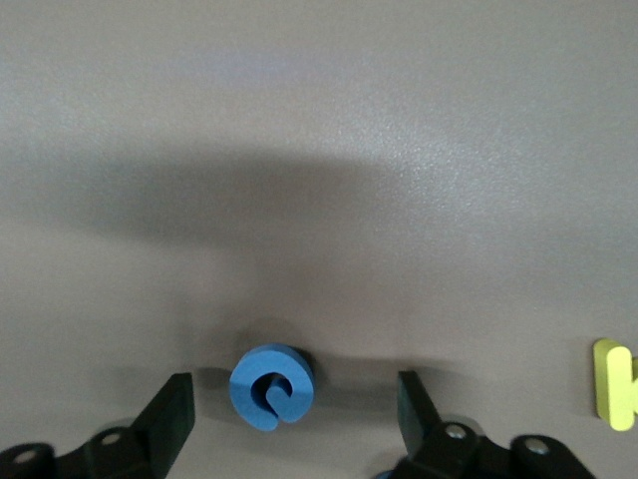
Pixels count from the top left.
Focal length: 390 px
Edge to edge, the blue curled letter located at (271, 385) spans 0.033 meters.
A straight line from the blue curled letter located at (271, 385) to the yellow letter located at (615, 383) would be 0.128 meters long.
